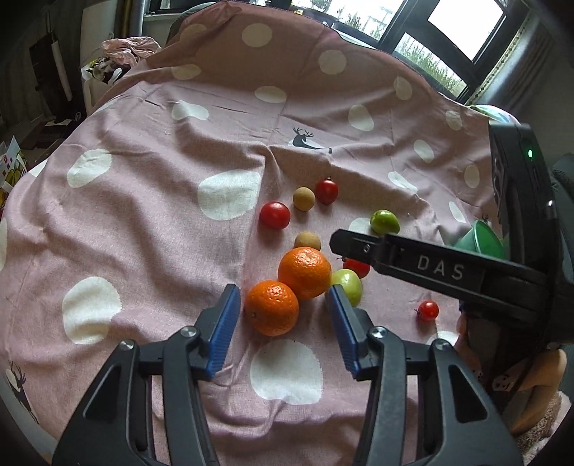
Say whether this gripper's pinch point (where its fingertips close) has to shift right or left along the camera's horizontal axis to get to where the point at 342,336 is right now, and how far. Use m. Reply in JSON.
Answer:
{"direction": "right", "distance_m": 0.024}

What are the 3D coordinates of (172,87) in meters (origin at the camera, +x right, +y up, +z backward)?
(-0.217, 0.278, -0.303)

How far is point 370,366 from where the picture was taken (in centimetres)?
6.5

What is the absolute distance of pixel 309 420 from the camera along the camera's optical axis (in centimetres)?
11.0

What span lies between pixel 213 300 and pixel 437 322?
0.867 feet

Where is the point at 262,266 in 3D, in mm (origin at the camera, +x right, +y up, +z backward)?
(-23, -30, -203)

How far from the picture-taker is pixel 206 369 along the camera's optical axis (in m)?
0.063

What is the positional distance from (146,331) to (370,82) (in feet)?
1.965

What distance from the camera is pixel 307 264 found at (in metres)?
0.174

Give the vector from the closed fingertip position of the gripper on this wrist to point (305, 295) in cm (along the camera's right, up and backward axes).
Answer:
(1.5, -1.5, -4.4)

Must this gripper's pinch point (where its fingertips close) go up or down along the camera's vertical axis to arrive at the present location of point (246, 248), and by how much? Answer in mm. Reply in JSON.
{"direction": "up", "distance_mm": 24}

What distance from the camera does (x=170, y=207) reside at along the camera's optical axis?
0.633ft

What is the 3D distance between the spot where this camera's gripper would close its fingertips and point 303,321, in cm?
7.2

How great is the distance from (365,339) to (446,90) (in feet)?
5.338

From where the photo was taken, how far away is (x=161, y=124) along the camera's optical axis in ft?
0.823

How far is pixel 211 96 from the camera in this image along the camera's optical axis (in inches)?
12.74

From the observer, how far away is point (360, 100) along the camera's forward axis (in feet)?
1.336

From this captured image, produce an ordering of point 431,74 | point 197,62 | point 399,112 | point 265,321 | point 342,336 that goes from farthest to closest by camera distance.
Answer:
point 431,74, point 399,112, point 197,62, point 265,321, point 342,336

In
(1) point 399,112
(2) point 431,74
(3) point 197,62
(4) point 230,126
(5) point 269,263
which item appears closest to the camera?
(5) point 269,263

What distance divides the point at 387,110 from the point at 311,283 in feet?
1.546

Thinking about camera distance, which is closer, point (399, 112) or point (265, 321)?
point (265, 321)

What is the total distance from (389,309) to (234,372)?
0.179m

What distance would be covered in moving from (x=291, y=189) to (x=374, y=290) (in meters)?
0.154

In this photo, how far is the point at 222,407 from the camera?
0.104 m

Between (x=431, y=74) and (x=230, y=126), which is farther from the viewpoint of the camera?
(x=431, y=74)

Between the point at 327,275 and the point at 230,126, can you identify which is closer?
the point at 327,275

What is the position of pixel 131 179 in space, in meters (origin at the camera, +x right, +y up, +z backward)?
(-0.173, 0.061, -0.193)
